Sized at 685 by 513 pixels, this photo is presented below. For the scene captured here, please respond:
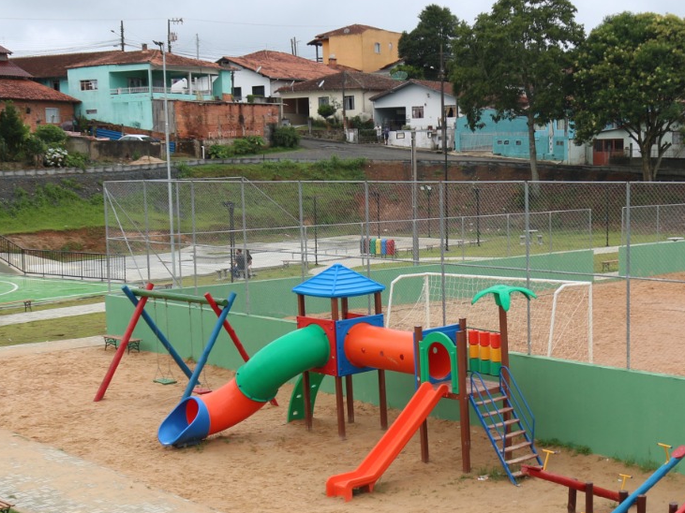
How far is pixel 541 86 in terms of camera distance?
60.0 meters

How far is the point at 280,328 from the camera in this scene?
2194 cm

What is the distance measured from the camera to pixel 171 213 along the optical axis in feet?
82.7

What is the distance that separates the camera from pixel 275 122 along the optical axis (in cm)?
7630

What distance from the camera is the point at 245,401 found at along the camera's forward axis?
18.1m

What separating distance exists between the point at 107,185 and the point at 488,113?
49804mm

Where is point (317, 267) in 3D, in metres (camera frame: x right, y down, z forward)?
(-0.64, 0.29, 28.48)

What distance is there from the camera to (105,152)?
67.2 meters

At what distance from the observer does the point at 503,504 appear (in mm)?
13988

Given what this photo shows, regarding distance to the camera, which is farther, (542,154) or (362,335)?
(542,154)

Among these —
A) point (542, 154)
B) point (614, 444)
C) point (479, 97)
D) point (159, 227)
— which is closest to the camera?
point (614, 444)

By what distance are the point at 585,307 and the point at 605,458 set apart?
1205cm

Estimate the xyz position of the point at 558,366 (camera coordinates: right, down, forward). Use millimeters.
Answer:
(3341, 1696, 16278)

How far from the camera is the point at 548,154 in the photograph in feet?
237

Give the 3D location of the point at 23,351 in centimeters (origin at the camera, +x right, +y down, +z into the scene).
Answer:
(-756, 231, 2669)

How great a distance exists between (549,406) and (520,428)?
1078 millimetres

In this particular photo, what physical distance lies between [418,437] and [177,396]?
609cm

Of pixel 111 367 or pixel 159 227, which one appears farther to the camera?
pixel 159 227

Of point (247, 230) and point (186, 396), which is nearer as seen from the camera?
point (186, 396)

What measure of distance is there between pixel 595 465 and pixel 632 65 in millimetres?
44666

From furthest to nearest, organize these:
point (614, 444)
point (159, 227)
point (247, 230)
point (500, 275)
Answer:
point (159, 227) > point (247, 230) > point (500, 275) > point (614, 444)

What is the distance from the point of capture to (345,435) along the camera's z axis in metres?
17.9

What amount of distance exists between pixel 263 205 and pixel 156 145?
22179 mm
